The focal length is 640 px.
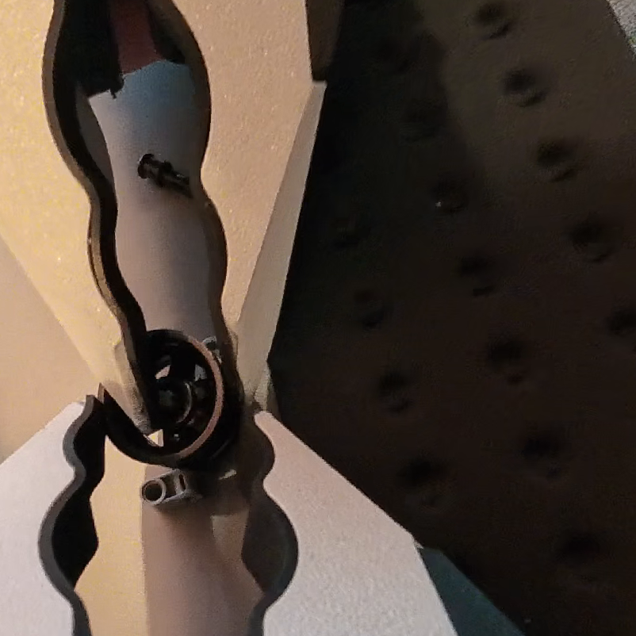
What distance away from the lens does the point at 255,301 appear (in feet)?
0.437

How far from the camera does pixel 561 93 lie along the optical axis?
18.0 cm

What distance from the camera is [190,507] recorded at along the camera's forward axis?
159 millimetres

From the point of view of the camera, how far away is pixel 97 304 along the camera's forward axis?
0.412ft

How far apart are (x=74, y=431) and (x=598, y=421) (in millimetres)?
104

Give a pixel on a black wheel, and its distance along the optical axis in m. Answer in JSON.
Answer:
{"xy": [184, 389], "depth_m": 0.140}

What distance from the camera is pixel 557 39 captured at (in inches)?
7.35

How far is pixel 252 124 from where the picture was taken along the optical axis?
12.6 cm

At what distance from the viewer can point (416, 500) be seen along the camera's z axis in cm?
13.7

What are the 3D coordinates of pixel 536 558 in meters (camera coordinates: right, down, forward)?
(0.042, 0.049, 0.131)

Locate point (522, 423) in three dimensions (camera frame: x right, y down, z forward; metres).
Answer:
(0.041, 0.024, 0.144)

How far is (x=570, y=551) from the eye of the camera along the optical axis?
0.430ft
